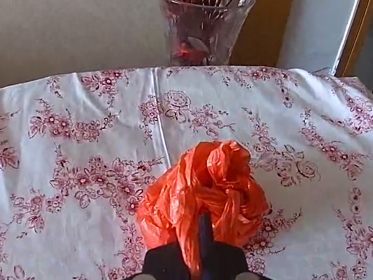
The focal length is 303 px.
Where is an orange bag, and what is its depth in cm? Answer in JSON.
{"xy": [210, 193], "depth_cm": 13.8}
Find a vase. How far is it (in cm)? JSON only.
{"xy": [202, 29], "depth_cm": 36.6}
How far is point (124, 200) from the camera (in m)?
0.184
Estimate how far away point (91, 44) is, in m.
0.660
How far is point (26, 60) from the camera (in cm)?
65.2
